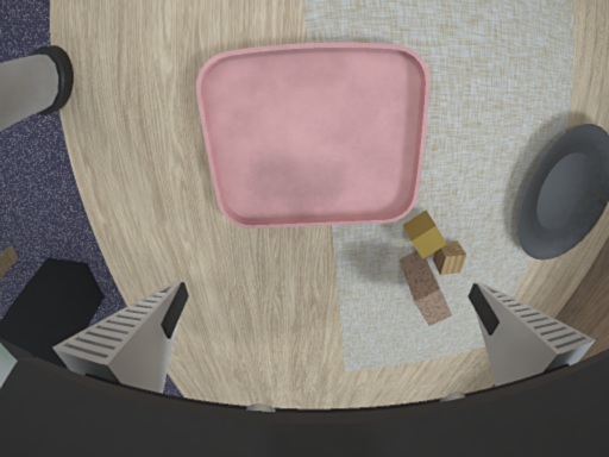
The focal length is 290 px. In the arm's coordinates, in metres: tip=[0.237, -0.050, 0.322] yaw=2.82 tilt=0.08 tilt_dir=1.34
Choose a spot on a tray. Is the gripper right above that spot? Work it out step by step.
Tray: at (314, 132)
Spot straight below the gripper: (315, 122)
Offset right in the picture ≈ -0.001 m
Offset up in the picture ≈ -0.011 m
Picture right, in the arm's axes = (cos(yaw), sin(yaw)) = (cos(2.82), sin(2.82)) = (-0.949, 0.316)
Picture up, in the arm's axes = (-sin(yaw), cos(yaw)) = (-0.316, -0.949)
Move = offset right * picture right + offset up * picture up = -0.001 * (-0.949, 0.316) + (-0.011) * (-0.316, -0.949) = (0.004, 0.010) m
Target = tip + move = (0.237, -0.050) + (0.004, 0.010) = (0.241, -0.040) m
Length of the move = sqrt(0.004^2 + 0.010^2) = 0.011 m
Lined up (within 0.02 m)? 0.011 < 0.02, so yes
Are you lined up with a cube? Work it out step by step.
Cube: at (424, 235)
Spot straight below the gripper: (315, 122)
Offset right in the picture ≈ 0.131 m
Offset up in the picture ≈ -0.115 m
Picture right, in the arm's axes = (cos(yaw), sin(yaw)) = (cos(2.82), sin(2.82)) = (-0.949, 0.316)
Picture up, in the arm's axes = (-sin(yaw), cos(yaw)) = (-0.316, -0.949)
Move = offset right * picture right + offset up * picture up = 0.131 * (-0.949, 0.316) + (-0.115) * (-0.316, -0.949) = (-0.088, 0.151) m
Target = tip + move = (0.237, -0.050) + (-0.088, 0.151) = (0.149, 0.101) m
Length of the move = sqrt((-0.088)^2 + 0.151^2) = 0.175 m
Lined up (within 0.02 m)? 0.175 >= 0.02, so no
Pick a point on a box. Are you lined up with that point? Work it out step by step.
Box: at (425, 288)
Spot straight below the gripper: (315, 122)
Offset right in the picture ≈ 0.138 m
Offset up in the picture ≈ -0.172 m
Picture right, in the arm's axes = (cos(yaw), sin(yaw)) = (cos(2.82), sin(2.82)) = (-0.949, 0.316)
Picture up, in the arm's axes = (-sin(yaw), cos(yaw)) = (-0.316, -0.949)
Move = offset right * picture right + offset up * picture up = 0.138 * (-0.949, 0.316) + (-0.172) * (-0.316, -0.949) = (-0.077, 0.207) m
Target = tip + move = (0.237, -0.050) + (-0.077, 0.207) = (0.160, 0.157) m
Length of the move = sqrt((-0.077)^2 + 0.207^2) = 0.221 m
Lined up (within 0.02 m)? 0.221 >= 0.02, so no
